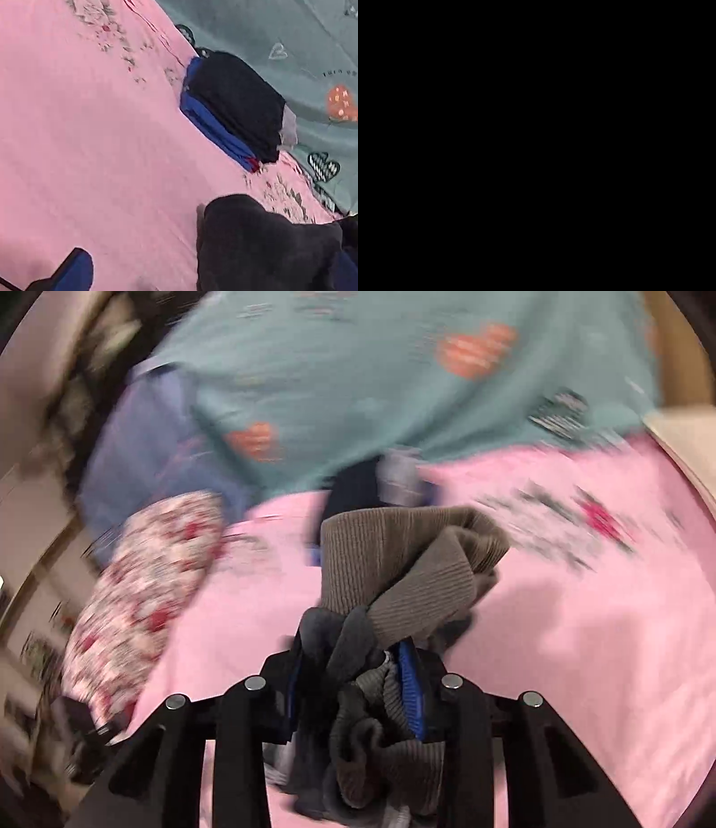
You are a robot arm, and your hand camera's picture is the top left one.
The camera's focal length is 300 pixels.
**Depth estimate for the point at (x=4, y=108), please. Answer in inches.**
The camera is 9.0 inches from the point at (x=4, y=108).

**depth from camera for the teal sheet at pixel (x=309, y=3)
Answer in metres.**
It's 0.608 metres away.

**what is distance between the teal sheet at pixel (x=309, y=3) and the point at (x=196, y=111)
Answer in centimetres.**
About 41.8 centimetres, straight-line.

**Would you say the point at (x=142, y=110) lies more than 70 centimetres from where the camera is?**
No

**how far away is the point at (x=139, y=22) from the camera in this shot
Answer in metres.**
About 0.559 metres.

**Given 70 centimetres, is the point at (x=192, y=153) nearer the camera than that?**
Yes

